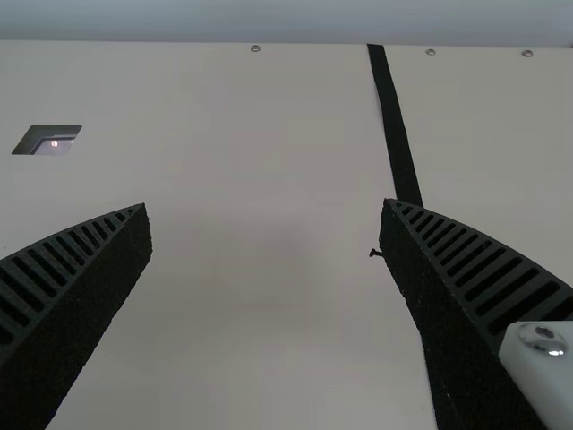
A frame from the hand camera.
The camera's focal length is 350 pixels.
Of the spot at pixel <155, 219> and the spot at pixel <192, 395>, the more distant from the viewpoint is the spot at pixel <155, 219>.
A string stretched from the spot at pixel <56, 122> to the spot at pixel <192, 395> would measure 36.5 centimetres.
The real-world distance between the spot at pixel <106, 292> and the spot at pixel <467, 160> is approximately 38.1 centimetres.
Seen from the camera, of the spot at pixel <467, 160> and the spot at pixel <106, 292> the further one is the spot at pixel <467, 160>.
